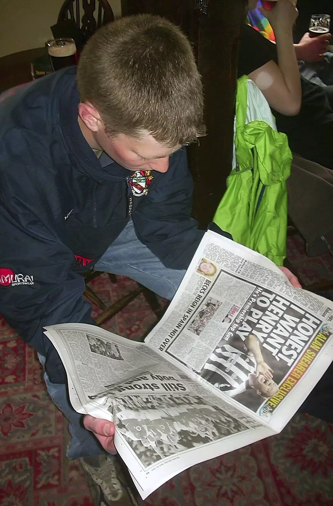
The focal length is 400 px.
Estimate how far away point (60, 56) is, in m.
0.974
